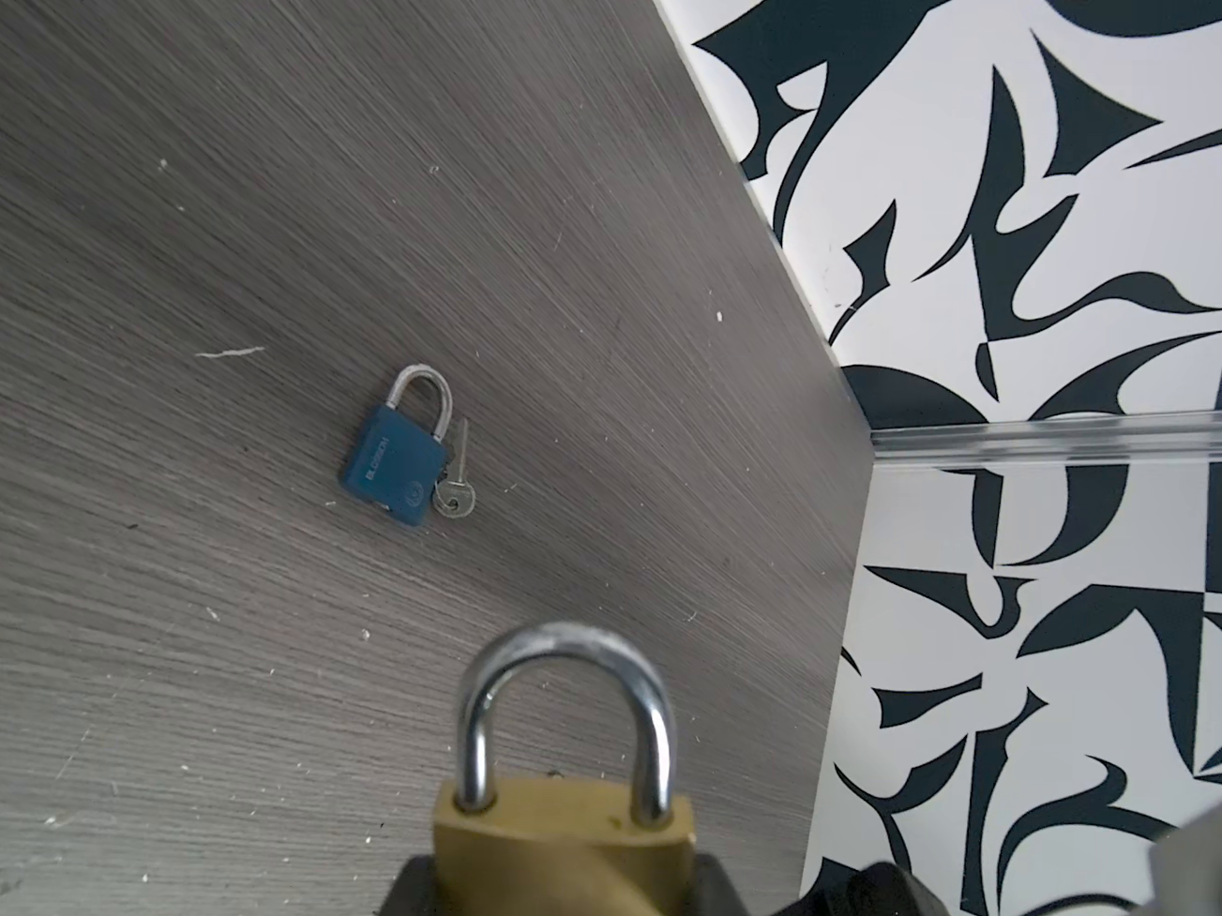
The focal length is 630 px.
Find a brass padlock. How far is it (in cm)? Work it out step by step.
Pixel: (565, 857)
Edge pixels: (439, 797), (692, 814)
Apparent size = sqrt((692 - 439)^2 + (814 - 797)^2) = 254 px
Physical size ≈ 3.5 cm
Depth = focal length * physical size / apparent size = 630 * 3.5 / 254 = 8.7 cm
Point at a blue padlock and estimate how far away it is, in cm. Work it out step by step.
Pixel: (391, 471)
Edge pixels: (379, 504), (438, 373)
Apparent size = sqrt((438 - 379)^2 + (504 - 373)^2) = 144 px
Physical size ≈ 6.3 cm
Depth = focal length * physical size / apparent size = 630 * 6.3 / 144 = 27.6 cm
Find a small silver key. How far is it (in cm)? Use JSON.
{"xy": [453, 494], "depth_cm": 29.1}
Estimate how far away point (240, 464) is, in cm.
22.6
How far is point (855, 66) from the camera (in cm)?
44.3
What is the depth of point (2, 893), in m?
0.18
